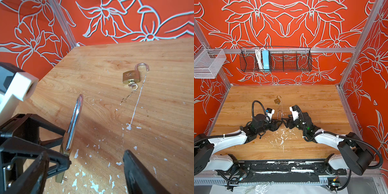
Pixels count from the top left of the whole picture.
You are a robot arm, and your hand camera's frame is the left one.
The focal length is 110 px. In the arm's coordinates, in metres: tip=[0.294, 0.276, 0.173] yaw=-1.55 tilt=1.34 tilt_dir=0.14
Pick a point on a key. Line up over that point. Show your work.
Key: pixel (131, 85)
Going straight down, the gripper lands at: (123, 190)
Gap right in the picture ≈ 0.085 m
Gap up in the picture ≈ 0.221 m
Picture right, in the arm's axes = (cos(yaw), sin(yaw)) = (cos(-1.55), sin(-1.55)) = (0.021, -1.000)
Picture up, in the arm's axes = (-sin(yaw), cos(yaw)) = (1.000, 0.021)
Move = gap right · picture right + gap up · picture up = 0.085 · (0.021, -1.000) + 0.221 · (1.000, 0.021) = (0.223, -0.080) m
Goal = tip + move = (0.294, 0.276) + (0.223, -0.080) = (0.517, 0.196) m
Distance to move = √(0.223² + (-0.080)²) = 0.237 m
Lined up to begin with (within 0.02 m)? 0.237 ≥ 0.02, so no
